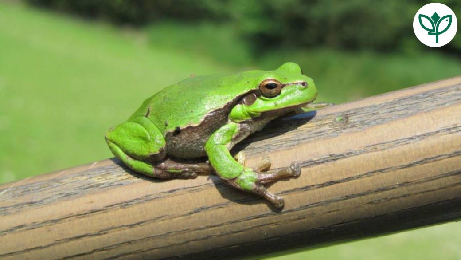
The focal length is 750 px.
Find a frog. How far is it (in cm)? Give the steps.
Location: (212, 127)
Endpoints: (112, 153), (315, 97)
Apparent size = sqrt((315 - 112)**2 + (153 - 97)**2) = 211 px
Real size ~ 4.1 cm
Depth = focal length * real size / apparent size = 750 * 4.1 / 211 = 14.6 cm
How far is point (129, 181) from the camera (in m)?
0.130
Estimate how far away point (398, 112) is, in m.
0.120
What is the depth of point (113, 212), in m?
0.125
